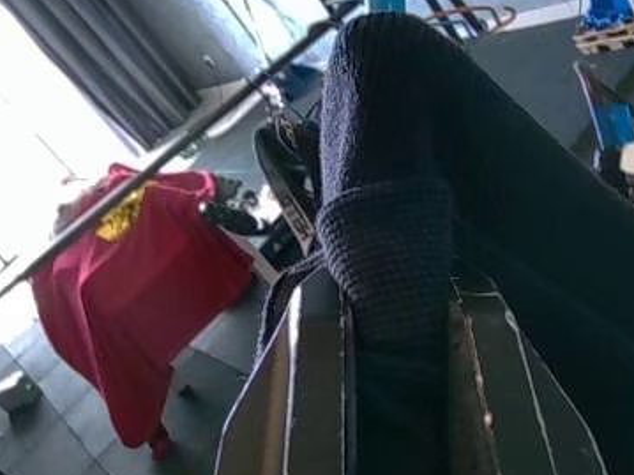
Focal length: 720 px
(1) Which of these two is further from the camera: point x=566, y=474, point x=354, y=59?
a. point x=566, y=474
b. point x=354, y=59
Solution: b. point x=354, y=59
(2) From where this photo was taken, how far away is point x=539, y=433?
a. 73 millimeters
b. 132 millimeters
c. 40 millimeters
Solution: a. 73 millimeters
(3) dist point x=433, y=385 to point x=354, y=59?
a. 11 millimeters
b. 18 millimeters
c. 29 millimeters
d. 46 millimeters
Solution: d. 46 millimeters
(4) Work out how far point x=380, y=449 is from the camera's viewpoint.
a. 86 millimeters
b. 47 millimeters
c. 286 millimeters
d. 156 millimeters
Solution: a. 86 millimeters
(5) How far do you reckon point x=405, y=163 is from point x=539, y=433?
a. 39 millimeters
b. 20 millimeters
c. 5 millimeters
d. 10 millimeters
Solution: a. 39 millimeters
(6) Give the depth of point x=415, y=380 relative to the camera.
a. 161 millimeters
b. 87 millimeters
Solution: b. 87 millimeters
